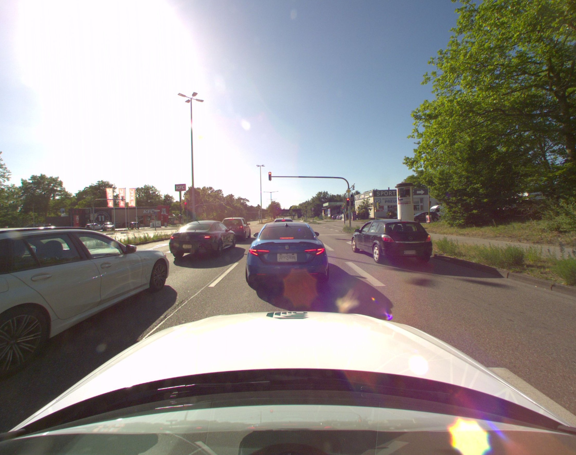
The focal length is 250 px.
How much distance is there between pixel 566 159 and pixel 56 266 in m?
17.9

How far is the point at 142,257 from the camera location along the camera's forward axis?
4.77 metres

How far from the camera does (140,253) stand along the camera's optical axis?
480 cm

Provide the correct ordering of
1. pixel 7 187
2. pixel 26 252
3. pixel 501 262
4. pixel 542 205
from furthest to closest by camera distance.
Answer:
pixel 7 187 > pixel 542 205 > pixel 501 262 > pixel 26 252

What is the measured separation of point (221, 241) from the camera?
33.5 ft

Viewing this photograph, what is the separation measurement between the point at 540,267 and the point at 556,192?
725 cm

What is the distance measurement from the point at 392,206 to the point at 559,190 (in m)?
46.9

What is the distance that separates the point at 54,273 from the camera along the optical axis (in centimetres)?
295

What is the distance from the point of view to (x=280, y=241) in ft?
16.9

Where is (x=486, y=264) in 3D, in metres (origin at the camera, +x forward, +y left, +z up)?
(7.21, -5.56, -1.01)

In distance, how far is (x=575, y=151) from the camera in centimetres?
1180

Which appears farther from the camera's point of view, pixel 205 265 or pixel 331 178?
pixel 331 178

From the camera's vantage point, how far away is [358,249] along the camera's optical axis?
10752 millimetres

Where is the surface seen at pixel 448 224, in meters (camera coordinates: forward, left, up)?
(17.58, -11.04, 0.21)

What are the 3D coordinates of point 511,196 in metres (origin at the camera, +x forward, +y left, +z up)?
(13.07, -11.50, 1.61)

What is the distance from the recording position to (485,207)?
14846 mm

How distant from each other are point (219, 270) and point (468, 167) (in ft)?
46.9

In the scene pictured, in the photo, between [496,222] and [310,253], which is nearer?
[310,253]

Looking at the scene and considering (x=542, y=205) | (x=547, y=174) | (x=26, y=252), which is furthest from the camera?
(x=542, y=205)

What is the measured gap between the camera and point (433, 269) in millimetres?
7335

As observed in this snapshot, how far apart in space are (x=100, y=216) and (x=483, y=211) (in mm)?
79879

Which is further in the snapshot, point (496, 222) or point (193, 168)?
point (193, 168)

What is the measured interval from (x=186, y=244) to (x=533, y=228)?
573 inches
